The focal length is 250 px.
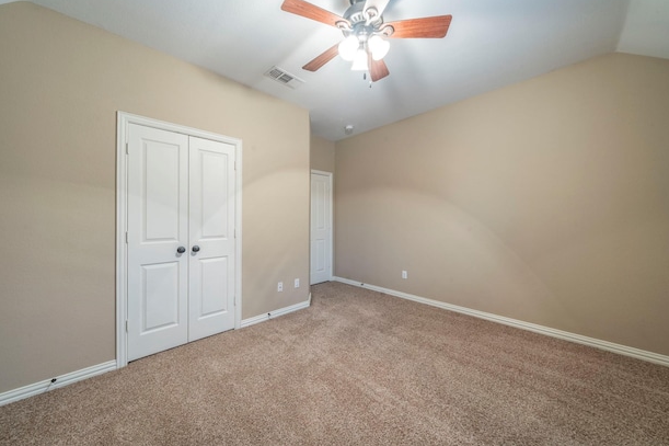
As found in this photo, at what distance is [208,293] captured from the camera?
257 cm

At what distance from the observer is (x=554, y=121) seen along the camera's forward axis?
8.62ft

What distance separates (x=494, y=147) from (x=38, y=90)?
429cm

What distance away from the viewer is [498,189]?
300cm

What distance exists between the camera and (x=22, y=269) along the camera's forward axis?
1663 mm

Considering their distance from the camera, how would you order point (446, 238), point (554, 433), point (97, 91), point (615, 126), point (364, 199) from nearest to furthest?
point (554, 433) → point (97, 91) → point (615, 126) → point (446, 238) → point (364, 199)

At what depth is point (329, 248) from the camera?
487cm

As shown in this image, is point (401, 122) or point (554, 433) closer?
point (554, 433)

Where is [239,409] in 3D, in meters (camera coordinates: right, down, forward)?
(-0.63, 1.23, 1.63)

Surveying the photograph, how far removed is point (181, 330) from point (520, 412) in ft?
9.26

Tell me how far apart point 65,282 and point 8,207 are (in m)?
0.61

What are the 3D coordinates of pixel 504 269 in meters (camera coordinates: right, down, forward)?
(2.02, 0.54, 2.97)

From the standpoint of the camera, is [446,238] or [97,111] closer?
[97,111]

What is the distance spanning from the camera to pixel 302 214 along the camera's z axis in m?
3.41

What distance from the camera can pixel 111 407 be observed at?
1632 mm

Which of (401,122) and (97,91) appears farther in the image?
(401,122)

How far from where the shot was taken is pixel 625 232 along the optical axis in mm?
2319

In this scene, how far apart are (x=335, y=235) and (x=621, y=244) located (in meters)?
3.70

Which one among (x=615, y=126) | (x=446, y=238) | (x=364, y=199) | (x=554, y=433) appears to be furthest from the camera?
(x=364, y=199)

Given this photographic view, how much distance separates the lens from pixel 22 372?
1.68 meters

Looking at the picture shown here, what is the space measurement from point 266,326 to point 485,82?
3.77 meters

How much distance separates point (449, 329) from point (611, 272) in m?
1.58

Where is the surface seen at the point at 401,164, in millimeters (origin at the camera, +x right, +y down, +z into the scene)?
(1051, -923, 3883)
